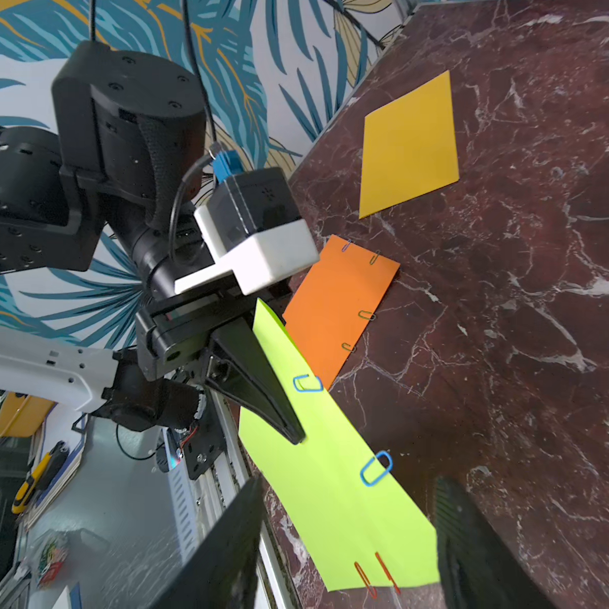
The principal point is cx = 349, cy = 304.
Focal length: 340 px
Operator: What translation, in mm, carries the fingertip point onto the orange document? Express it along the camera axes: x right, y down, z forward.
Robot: (-23, -33, 372)
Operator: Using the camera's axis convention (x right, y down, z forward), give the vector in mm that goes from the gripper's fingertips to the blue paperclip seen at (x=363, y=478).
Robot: (8, 35, 80)
